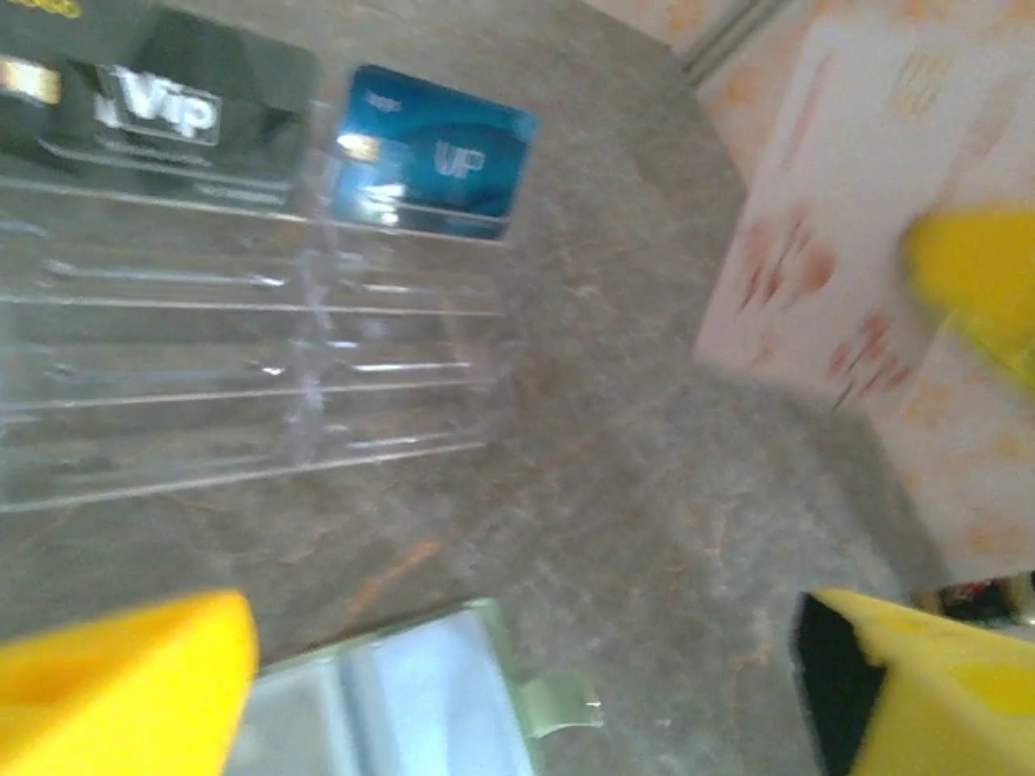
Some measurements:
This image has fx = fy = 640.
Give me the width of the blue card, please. Around 2.2 inches.
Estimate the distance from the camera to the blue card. Around 9.8 inches.
